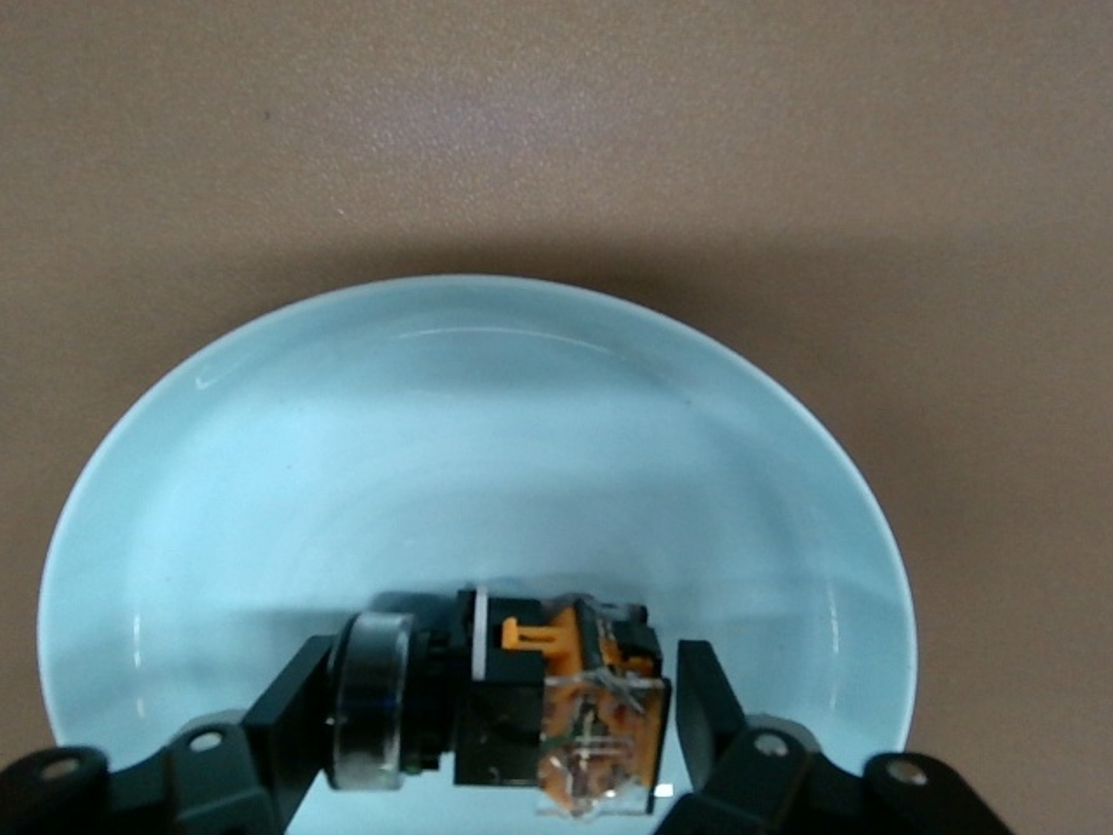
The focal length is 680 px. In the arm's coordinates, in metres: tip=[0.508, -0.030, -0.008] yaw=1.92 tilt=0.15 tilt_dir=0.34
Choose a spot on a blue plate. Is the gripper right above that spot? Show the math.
Blue plate: pixel (470, 435)
Spot straight below the gripper: (516, 665)
Offset right in the image ≈ -0.008 m
Offset up in the image ≈ 0.060 m
Image right, in the arm's axes = (cos(yaw), sin(yaw)) = (cos(1.92), sin(1.92)) = (-0.342, 0.940)
Image up, in the arm's axes = (-sin(yaw), cos(yaw)) = (-0.940, -0.342)
Move = offset right * image right + offset up * image up = -0.008 * (-0.342, 0.940) + 0.060 * (-0.940, -0.342) = (-0.054, -0.028) m
Target = tip + move = (0.508, -0.030) + (-0.054, -0.028) = (0.454, -0.058) m
Distance to move = sqrt((-0.054)^2 + (-0.028)^2) = 0.061 m
Lined up (within 0.02 m)? 0.061 >= 0.02, so no
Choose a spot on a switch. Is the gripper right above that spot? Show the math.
Switch: pixel (559, 696)
Spot straight below the gripper: (516, 665)
Offset right in the image ≈ 0.011 m
Offset up in the image ≈ 0.014 m (as if seen from straight overhead; perspective puts the point's pixel below the landing spot)
Image right, in the arm's axes = (cos(yaw), sin(yaw)) = (cos(1.92), sin(1.92)) = (-0.342, 0.940)
Image up, in the arm's axes = (-sin(yaw), cos(yaw)) = (-0.940, -0.342)
Move = offset right * image right + offset up * image up = 0.011 * (-0.342, 0.940) + 0.014 * (-0.940, -0.342) = (-0.017, 0.006) m
Target = tip + move = (0.508, -0.030) + (-0.017, 0.006) = (0.491, -0.024) m
Distance to move = sqrt((-0.017)^2 + 0.006^2) = 0.018 m
Lined up (within 0.02 m)? 0.018 < 0.02, so yes
